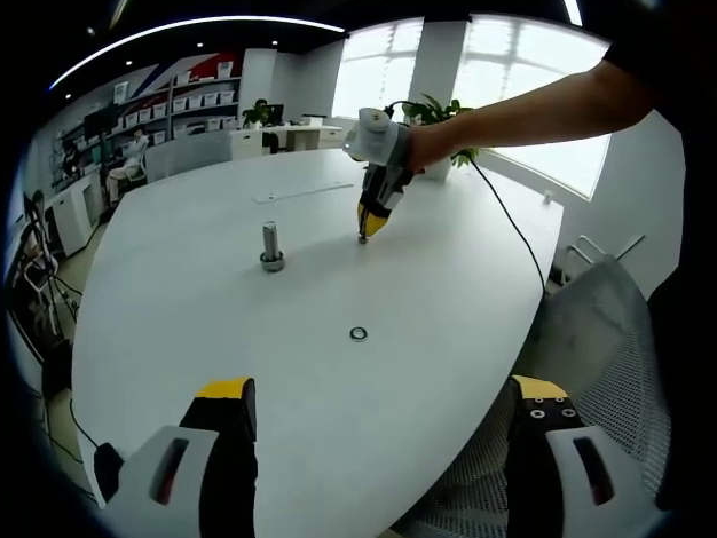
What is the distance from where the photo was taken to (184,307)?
246 mm

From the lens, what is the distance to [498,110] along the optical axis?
23.5 centimetres

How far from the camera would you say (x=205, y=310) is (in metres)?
0.249

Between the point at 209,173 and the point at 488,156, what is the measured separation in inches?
102.23

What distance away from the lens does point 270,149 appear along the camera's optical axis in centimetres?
260.0

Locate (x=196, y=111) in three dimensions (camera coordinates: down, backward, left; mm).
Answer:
(-2524, -2617, 2639)

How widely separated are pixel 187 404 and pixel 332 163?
96.8cm

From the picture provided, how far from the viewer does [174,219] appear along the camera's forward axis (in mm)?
435

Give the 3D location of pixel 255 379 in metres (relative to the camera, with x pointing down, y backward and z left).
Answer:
(0.101, -0.194, 0.096)

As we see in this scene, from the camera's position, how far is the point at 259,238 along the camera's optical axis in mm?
394

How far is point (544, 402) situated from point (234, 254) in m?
0.400

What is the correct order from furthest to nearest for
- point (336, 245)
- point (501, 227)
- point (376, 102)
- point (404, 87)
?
point (376, 102) → point (404, 87) → point (501, 227) → point (336, 245)

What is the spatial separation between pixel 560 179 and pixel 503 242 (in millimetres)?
2237

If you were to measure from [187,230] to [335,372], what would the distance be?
1.356 ft

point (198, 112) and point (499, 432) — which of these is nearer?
point (499, 432)

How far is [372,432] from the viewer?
167 millimetres

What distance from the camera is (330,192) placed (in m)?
0.617

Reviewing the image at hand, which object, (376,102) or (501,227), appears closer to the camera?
(501,227)

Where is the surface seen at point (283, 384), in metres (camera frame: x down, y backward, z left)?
(0.103, -0.195, 0.070)

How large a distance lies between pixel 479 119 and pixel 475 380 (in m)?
0.327

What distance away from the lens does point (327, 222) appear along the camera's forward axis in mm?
468

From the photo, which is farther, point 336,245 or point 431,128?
point 336,245

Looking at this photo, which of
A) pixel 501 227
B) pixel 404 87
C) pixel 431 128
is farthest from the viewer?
pixel 404 87
